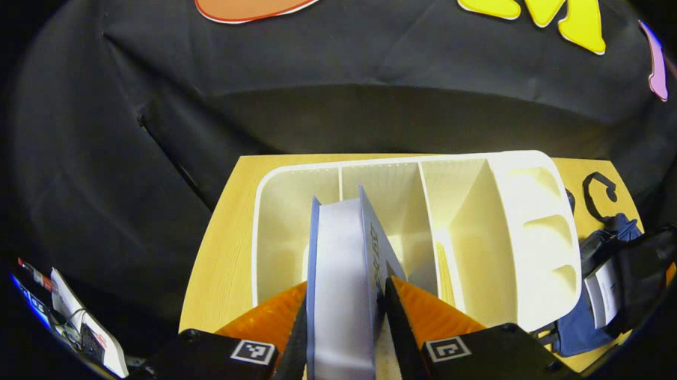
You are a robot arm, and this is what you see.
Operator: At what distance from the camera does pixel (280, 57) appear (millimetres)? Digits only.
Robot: 324
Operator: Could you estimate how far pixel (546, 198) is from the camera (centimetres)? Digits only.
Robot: 19.8
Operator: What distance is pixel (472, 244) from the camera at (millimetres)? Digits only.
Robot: 277
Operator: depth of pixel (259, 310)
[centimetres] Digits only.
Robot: 9.9
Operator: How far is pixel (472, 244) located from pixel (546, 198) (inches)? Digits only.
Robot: 4.9
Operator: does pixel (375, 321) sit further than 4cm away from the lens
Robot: yes
